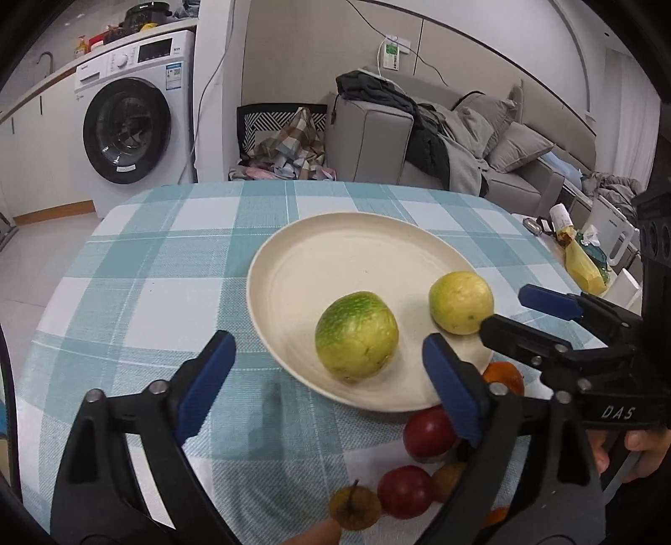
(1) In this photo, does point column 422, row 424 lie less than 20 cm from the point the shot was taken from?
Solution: yes
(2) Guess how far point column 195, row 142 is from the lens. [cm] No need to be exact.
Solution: It's roughly 90 cm from the lens.
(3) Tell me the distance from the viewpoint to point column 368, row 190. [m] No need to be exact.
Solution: 0.37 m or so.
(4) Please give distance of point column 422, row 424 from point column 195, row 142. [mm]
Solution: My estimate is 1155 mm.
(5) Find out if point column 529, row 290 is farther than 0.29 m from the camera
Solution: no
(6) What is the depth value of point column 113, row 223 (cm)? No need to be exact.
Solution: I'd estimate 25 cm.
